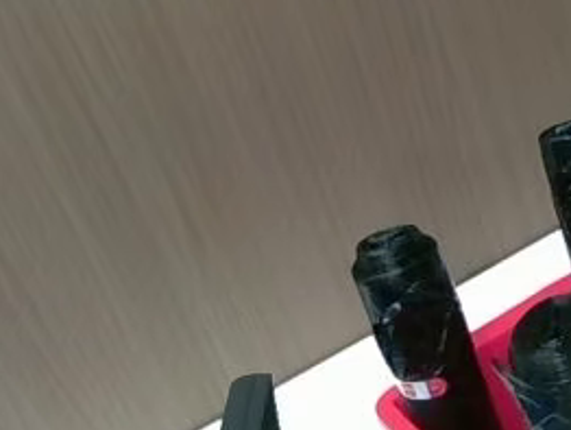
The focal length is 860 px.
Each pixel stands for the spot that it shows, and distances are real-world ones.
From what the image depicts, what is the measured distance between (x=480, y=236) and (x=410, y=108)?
0.120 metres

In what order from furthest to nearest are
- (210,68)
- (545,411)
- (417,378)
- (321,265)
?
(321,265) > (210,68) > (417,378) > (545,411)

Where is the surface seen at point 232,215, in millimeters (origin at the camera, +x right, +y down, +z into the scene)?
(-33, -1, 576)

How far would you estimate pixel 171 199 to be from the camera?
56.0cm

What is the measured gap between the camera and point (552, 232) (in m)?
0.664

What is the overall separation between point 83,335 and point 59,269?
0.151 feet

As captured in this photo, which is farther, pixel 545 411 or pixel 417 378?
pixel 417 378

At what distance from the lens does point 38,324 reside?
55.5 centimetres

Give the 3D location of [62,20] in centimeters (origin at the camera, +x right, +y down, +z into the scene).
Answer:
(-12.7, -11.2, 50.8)

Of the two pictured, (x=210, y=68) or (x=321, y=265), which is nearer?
(x=210, y=68)

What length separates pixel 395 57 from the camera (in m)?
0.579

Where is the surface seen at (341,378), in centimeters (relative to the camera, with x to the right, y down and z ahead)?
(4.0, 11.1, 60.6)

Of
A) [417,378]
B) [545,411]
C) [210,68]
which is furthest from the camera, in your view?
[210,68]

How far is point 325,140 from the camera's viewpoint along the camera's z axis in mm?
581

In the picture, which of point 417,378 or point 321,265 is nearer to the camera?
point 417,378

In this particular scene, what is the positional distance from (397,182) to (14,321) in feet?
0.851

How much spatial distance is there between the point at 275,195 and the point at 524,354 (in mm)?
312

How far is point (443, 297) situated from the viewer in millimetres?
394

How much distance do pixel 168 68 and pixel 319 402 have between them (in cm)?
24.1

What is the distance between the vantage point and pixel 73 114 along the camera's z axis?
525mm

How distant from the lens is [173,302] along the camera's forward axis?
22.83 inches

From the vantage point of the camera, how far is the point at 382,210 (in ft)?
2.002

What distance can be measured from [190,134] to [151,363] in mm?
152
